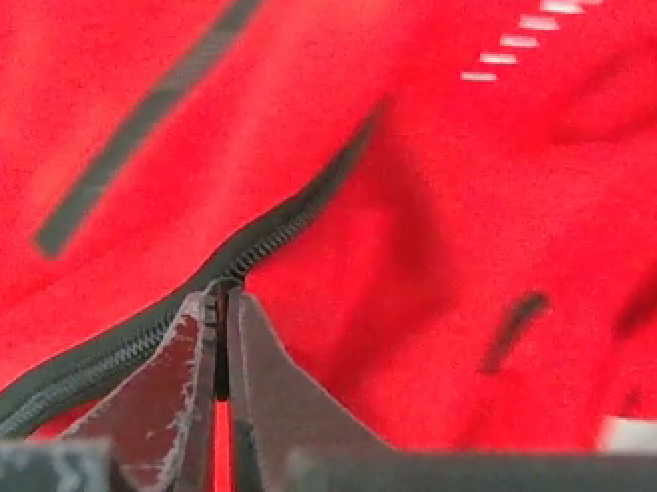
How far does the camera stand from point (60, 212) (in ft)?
0.865

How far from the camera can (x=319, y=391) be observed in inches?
3.84

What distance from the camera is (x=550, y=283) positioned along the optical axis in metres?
0.267

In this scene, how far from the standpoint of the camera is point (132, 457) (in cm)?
7.3

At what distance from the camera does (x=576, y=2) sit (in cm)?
25.9

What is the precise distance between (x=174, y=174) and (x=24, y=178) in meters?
0.056

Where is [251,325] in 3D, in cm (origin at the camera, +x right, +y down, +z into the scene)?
(-1.2, 1.3, 12.3)

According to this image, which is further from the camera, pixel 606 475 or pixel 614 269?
pixel 614 269

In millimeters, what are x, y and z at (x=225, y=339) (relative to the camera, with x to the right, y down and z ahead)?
(-16, 15, 121)

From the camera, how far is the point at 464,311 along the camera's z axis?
26.1 cm

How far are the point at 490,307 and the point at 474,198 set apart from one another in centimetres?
3.6

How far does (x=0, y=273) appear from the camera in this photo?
26.6 centimetres

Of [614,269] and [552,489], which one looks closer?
[552,489]

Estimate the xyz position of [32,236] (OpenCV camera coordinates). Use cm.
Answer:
(-10.5, -0.3, 26.5)

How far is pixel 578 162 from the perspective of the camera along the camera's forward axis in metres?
0.265

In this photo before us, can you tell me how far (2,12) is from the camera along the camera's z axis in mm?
264

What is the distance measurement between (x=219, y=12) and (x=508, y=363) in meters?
0.153

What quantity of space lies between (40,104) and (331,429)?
220 mm

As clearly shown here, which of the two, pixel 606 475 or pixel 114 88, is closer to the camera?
pixel 606 475

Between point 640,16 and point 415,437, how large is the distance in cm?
15.5

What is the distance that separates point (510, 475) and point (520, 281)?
0.235 m
